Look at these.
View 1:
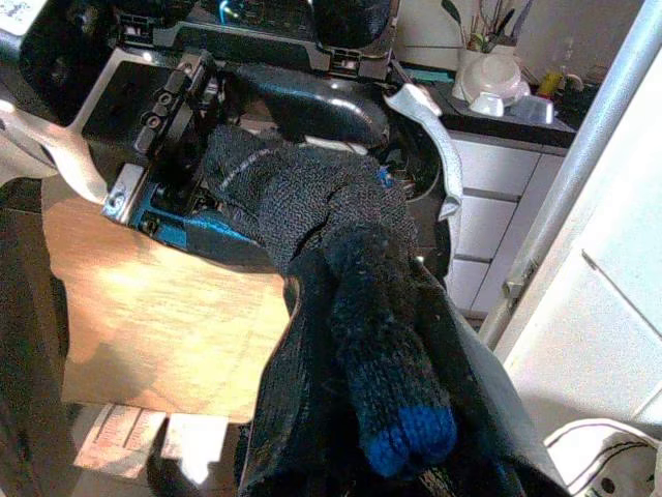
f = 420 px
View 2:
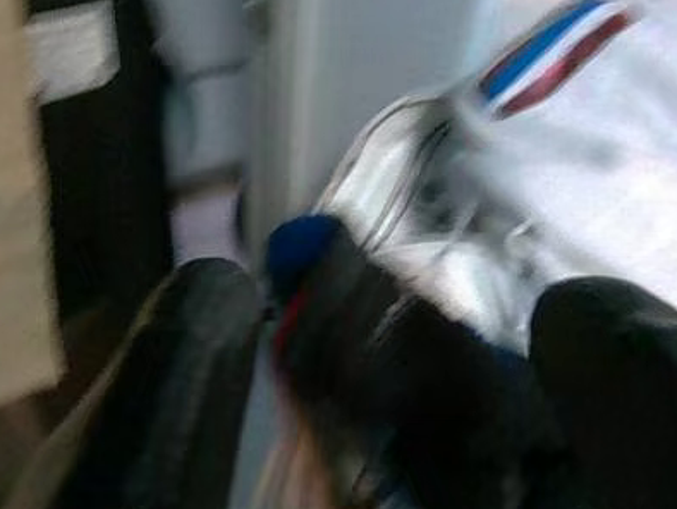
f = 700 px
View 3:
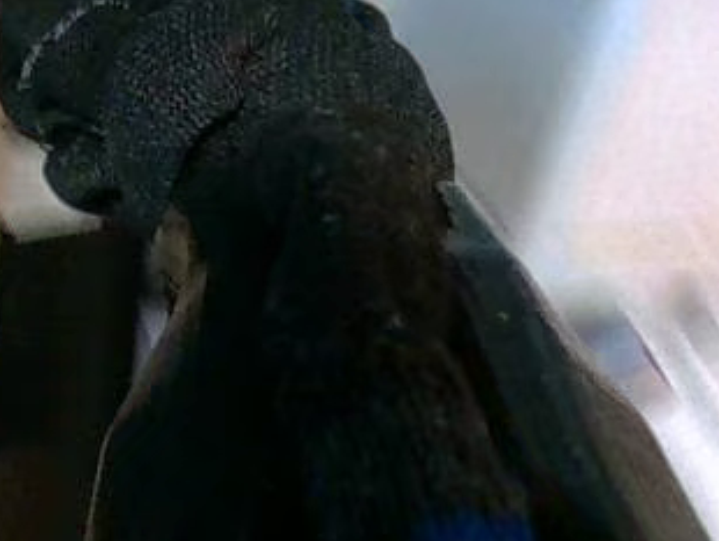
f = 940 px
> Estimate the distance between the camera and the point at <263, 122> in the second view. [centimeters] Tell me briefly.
It's roughly 44.0 cm from the lens.
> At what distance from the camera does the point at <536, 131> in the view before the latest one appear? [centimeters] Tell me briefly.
It's 20.4 cm away.
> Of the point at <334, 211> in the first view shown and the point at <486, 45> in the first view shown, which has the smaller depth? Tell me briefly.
The point at <334, 211> in the first view shown.
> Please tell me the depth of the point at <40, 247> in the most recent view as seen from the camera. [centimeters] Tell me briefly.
It's 44.4 cm away.
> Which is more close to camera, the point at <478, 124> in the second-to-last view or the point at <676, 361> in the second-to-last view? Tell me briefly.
The point at <676, 361> in the second-to-last view.
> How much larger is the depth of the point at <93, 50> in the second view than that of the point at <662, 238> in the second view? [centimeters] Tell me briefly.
About 21.8 cm further away.
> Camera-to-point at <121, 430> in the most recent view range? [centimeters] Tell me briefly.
It's 6.8 cm away.
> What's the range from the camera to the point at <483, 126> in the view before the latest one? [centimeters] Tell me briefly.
Around 21.2 cm.
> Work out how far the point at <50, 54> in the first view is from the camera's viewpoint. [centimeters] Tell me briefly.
Approximately 11.9 cm.
